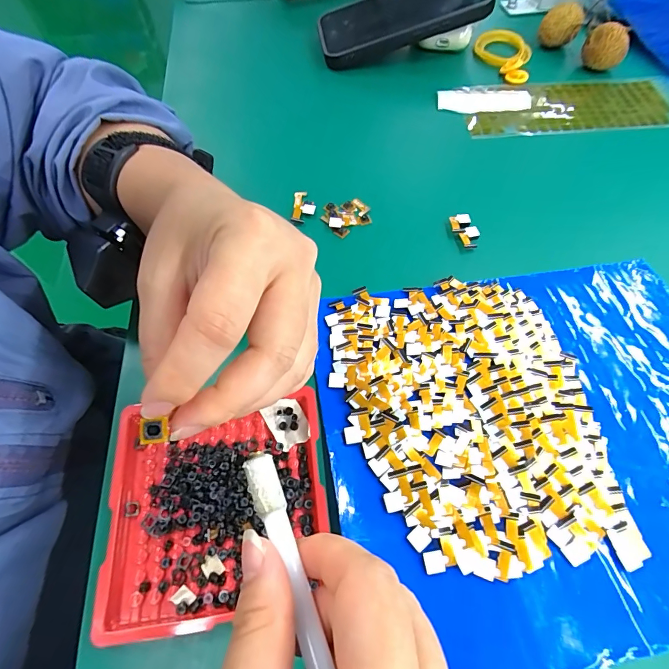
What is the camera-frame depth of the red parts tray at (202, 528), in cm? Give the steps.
Opposite edges: (138, 405), (138, 642)
Real size across the line of sight ≈ 11.3 cm
Apparent size = 642 - 405 = 237 px
Focal length ≈ 380 px
Distance = focal length * real size / apparent size = 380 * 11.3 / 237 = 18.1 cm
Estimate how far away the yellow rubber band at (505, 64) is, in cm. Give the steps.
Opposite edges: (473, 52), (531, 52)
Real size across the line of sight ≈ 5.7 cm
Apparent size = 531 - 473 = 58 px
Distance = focal length * real size / apparent size = 380 * 5.7 / 58 = 37.3 cm
